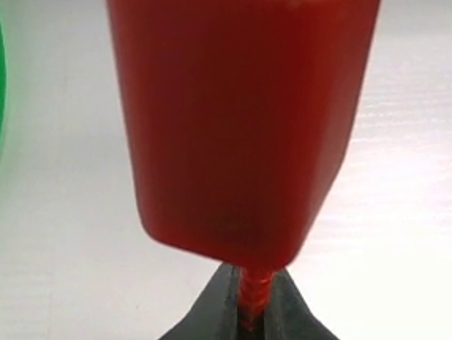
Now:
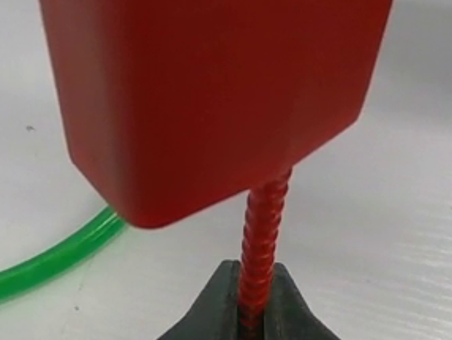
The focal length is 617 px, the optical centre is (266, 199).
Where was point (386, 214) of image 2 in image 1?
hidden
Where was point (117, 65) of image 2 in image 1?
moved
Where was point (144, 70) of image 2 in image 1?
moved
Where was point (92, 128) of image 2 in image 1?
moved
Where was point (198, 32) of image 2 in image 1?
moved
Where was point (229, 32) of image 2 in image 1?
moved
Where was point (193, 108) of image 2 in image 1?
moved
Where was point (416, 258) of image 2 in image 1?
hidden
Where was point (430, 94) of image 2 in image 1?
hidden
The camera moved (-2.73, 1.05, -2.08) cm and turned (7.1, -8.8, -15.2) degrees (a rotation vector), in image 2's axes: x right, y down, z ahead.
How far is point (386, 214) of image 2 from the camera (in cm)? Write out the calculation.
Same point in image 1: hidden, so can't triangulate
Depth by eye: about 27.7 cm
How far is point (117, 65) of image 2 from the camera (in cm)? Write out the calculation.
Same point in image 1: it moved, so can't triangulate
Depth by eye: about 6.1 cm
